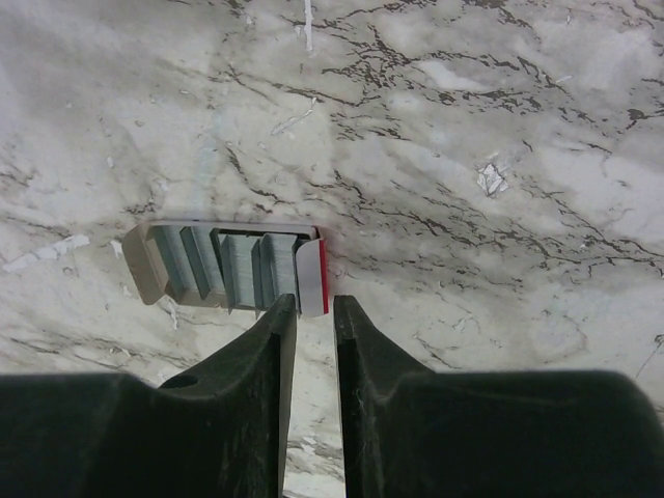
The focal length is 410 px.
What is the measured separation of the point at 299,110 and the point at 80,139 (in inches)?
3.50

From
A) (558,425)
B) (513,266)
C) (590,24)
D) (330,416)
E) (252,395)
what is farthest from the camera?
(330,416)

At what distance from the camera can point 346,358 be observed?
8.9 cm

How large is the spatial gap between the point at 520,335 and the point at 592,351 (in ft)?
0.101

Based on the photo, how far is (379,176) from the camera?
143 millimetres

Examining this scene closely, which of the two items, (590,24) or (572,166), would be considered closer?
(590,24)

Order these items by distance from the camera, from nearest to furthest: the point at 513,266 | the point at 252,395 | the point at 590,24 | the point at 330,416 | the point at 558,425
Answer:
the point at 558,425 < the point at 252,395 < the point at 590,24 < the point at 513,266 < the point at 330,416

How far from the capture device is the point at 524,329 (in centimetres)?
17.0

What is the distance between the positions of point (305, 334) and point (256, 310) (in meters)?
0.028

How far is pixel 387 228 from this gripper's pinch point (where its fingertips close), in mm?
38

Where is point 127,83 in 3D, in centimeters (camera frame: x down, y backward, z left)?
(-5.8, -14.0, 7.1)

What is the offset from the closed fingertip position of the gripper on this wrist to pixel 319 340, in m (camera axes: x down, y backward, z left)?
(0.025, -0.047, 0.000)

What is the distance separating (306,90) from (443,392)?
0.117 metres

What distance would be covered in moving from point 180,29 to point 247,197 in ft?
0.195

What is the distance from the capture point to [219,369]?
8.1 cm

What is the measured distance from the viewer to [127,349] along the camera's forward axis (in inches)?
9.00

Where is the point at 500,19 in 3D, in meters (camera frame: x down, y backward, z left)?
(-0.063, -0.110, -0.045)

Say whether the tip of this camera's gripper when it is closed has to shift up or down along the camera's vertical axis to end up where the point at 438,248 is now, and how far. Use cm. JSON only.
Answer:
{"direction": "up", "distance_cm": 1.9}

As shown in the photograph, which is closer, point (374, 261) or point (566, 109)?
point (566, 109)

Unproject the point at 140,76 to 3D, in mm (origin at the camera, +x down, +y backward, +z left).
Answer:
(-59, -137, 66)

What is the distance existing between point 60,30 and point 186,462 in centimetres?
15.1

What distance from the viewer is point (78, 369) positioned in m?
0.250

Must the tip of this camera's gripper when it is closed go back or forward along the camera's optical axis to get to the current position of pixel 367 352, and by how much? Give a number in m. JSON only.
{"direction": "back", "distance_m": 0.059}

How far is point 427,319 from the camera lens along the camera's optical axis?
17.6 cm

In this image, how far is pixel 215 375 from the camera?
0.252ft

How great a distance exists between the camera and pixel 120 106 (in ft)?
0.476

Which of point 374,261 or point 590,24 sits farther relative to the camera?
point 374,261
